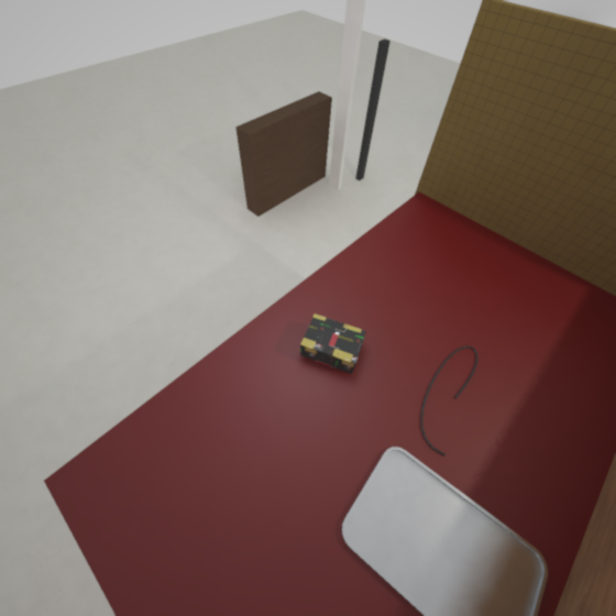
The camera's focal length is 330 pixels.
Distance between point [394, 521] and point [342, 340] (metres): 0.33 m
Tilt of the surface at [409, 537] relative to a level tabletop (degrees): 0°
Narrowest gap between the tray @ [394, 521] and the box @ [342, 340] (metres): 0.16 m
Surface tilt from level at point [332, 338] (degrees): 0°
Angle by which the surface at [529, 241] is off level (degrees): 90°
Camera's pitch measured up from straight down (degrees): 35°
